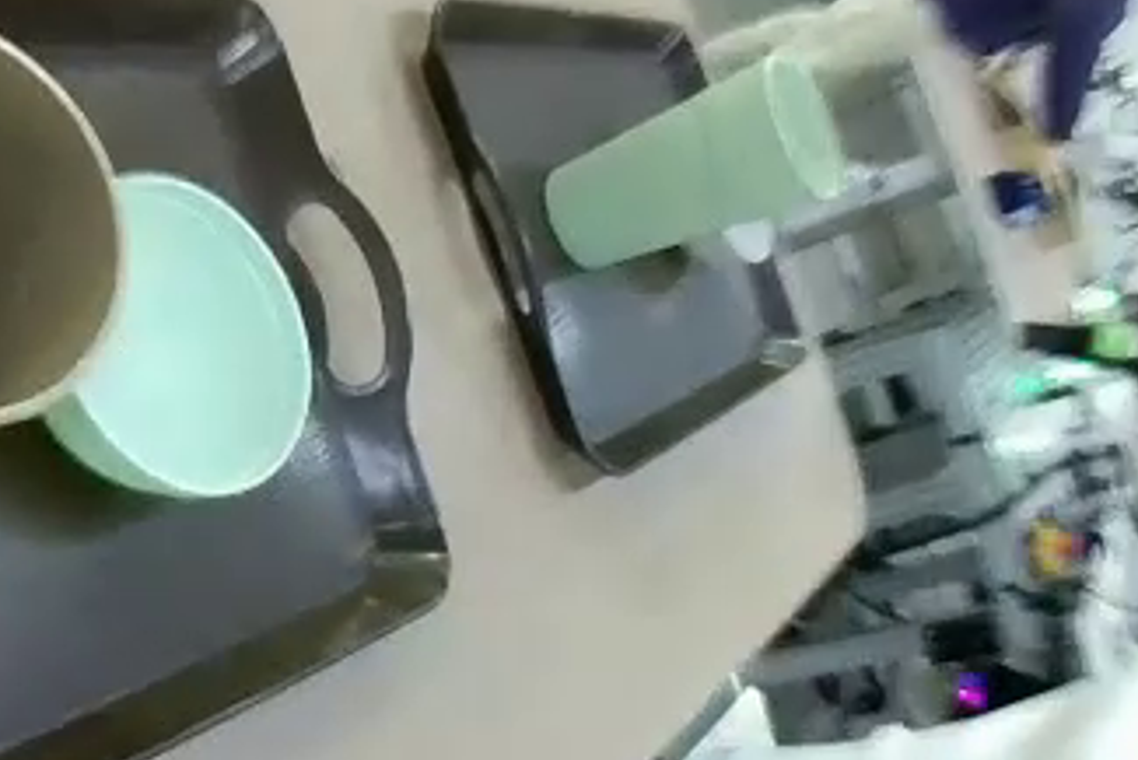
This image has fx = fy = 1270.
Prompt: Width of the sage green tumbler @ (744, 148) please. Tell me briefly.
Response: Probably around 7.3 cm.

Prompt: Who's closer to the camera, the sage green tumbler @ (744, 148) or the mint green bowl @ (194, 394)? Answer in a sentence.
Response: The mint green bowl is nearer.

